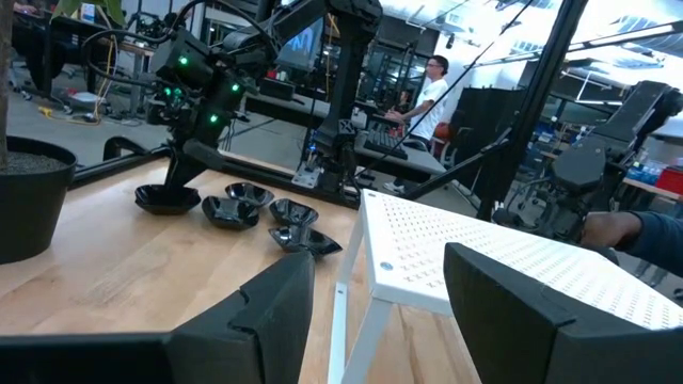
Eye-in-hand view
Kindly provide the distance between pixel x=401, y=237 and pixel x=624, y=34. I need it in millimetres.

4639

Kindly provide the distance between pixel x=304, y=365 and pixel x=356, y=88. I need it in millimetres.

545

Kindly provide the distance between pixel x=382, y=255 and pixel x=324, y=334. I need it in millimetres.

157

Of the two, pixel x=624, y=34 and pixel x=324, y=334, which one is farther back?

pixel x=624, y=34

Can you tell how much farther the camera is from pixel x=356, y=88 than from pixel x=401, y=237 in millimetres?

404

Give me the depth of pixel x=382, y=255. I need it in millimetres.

257

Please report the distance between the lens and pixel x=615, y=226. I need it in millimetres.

490

